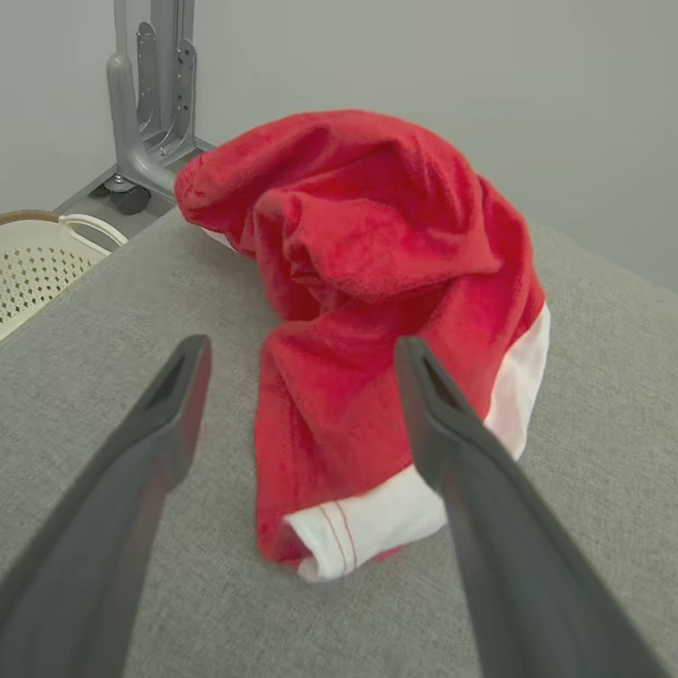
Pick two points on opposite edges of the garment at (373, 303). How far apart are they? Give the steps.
Physical size ≈ 15.7 cm
Endpoints: (328, 110), (428, 536)
Size in the image = √((428 − 328)² + (536 − 110)²) = 438 px
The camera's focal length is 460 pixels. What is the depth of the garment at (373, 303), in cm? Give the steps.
Depth = focal length × physical size ÷ size in the image = 460 × 15.7 ÷ 438 = 16.5 cm
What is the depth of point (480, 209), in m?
0.15
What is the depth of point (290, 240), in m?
0.16
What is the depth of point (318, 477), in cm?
17.7
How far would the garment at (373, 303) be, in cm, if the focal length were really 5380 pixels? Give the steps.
Depth = focal length × physical size ÷ size in the image = 5380 × 15.7 ÷ 438 = 192.8 cm
